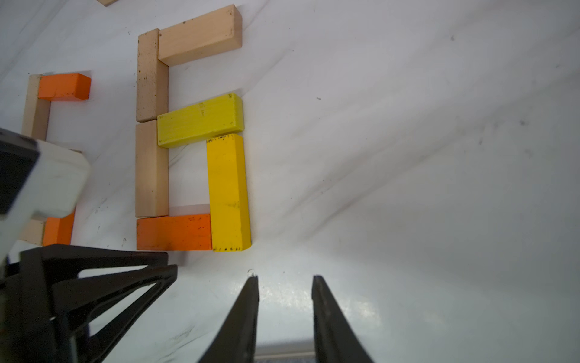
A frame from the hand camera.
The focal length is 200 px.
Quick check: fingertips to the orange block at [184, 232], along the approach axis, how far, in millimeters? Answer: 78 mm
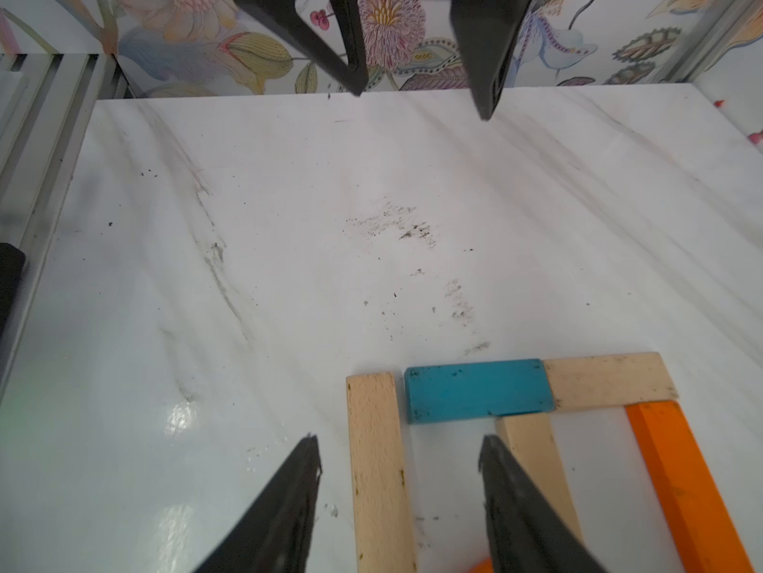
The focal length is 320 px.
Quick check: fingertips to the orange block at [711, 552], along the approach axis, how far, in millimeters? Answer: 30 mm
